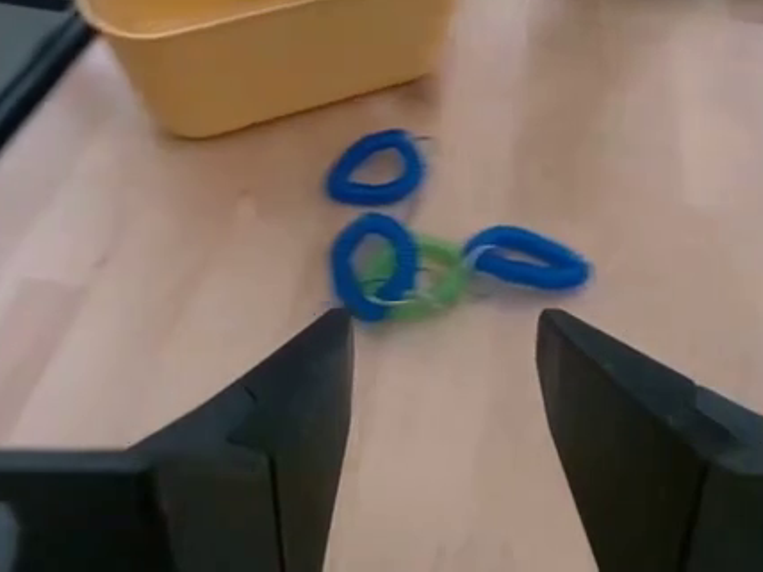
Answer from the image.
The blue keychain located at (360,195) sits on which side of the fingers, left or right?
Left, I think.

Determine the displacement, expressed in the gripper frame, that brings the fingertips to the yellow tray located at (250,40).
The fingertips need to go 7.6 cm left, 5.3 cm up and 20.0 cm forward.

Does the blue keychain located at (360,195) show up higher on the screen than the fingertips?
Yes.

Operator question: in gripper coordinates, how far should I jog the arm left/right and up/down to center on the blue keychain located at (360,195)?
To line the gripper up with the blue keychain located at (360,195) in its own frame, it should move 2.4 cm left and 2.3 cm down.

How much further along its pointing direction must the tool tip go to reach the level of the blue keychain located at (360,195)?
About 19.6 cm along the axis.

